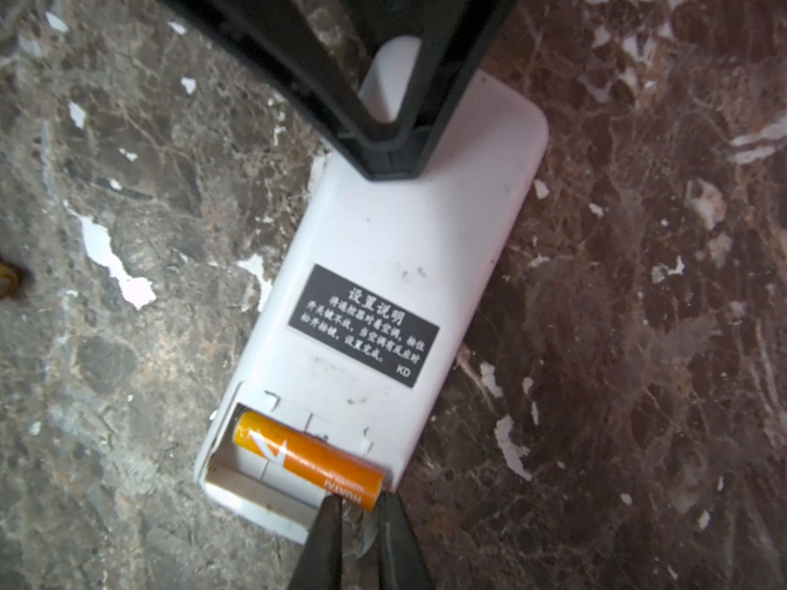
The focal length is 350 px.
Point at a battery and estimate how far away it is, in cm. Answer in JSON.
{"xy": [310, 459], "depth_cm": 9.1}
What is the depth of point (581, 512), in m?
0.116
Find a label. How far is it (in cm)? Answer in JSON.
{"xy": [341, 313], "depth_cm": 9.2}
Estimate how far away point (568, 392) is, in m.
0.116
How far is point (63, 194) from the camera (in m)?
0.105
